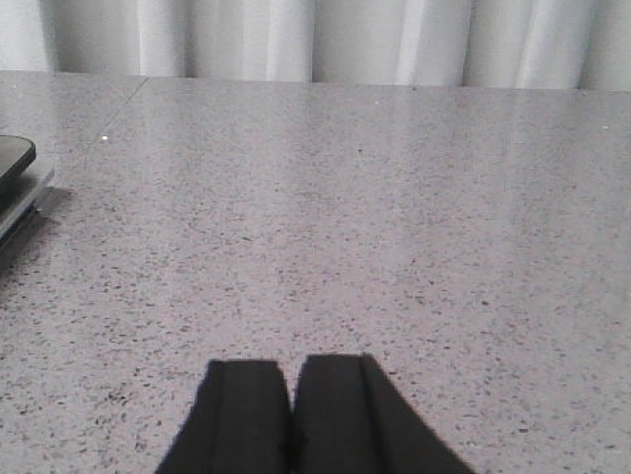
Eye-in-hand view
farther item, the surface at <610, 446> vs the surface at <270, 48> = the surface at <270, 48>
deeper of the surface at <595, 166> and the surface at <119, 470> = the surface at <595, 166>
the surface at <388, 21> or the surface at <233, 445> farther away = the surface at <388, 21>
